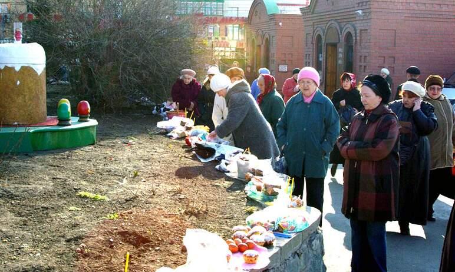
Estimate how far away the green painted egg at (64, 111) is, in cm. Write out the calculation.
Edges: (64, 102), (64, 120)
True size ≈ 26.3 cm
Size in pixels = 120 − 102 = 18 px
Focal length ≈ 560 px
Distance = focal length × true size / size in pixels = 560 × 26.3 / 18 = 818.2 cm
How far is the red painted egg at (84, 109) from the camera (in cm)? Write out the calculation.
Edges: (83, 100), (83, 115)
True size ≈ 25.2 cm
Size in pixels = 115 − 100 = 15 px
Distance = focal length × true size / size in pixels = 560 × 25.2 / 15 = 940.8 cm
